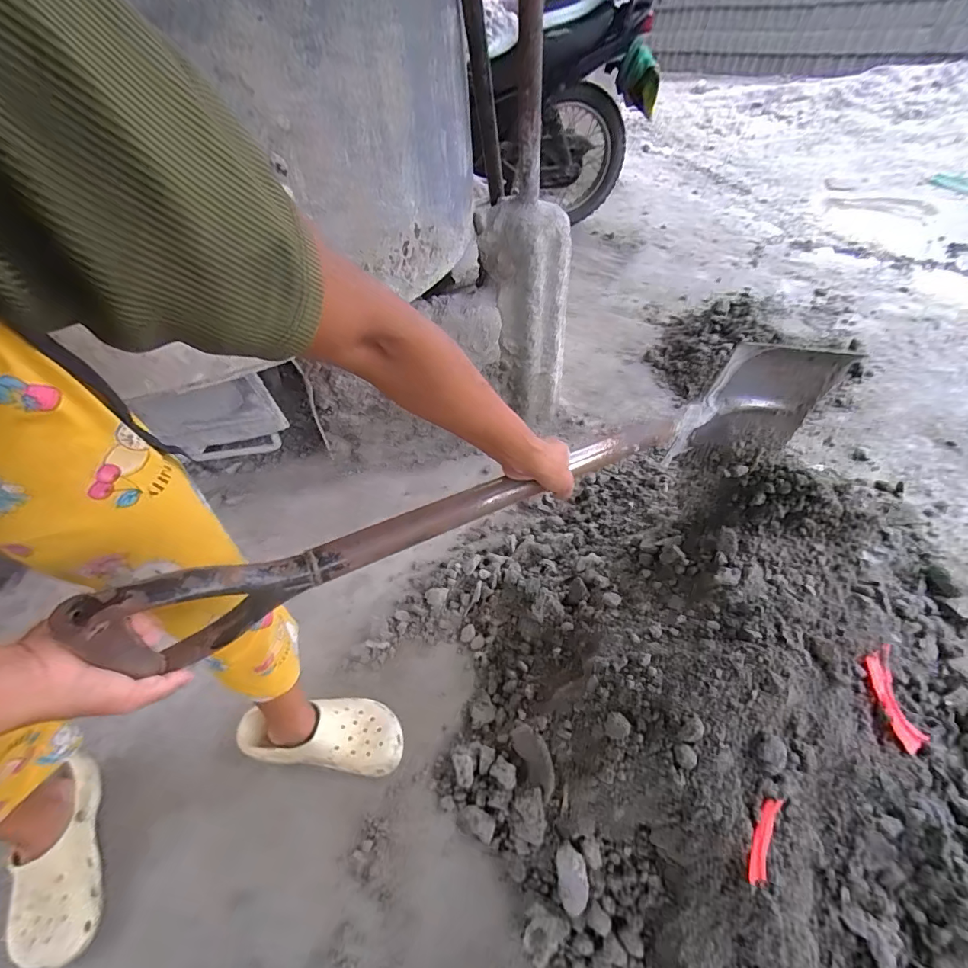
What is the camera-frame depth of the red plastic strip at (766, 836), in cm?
55.1
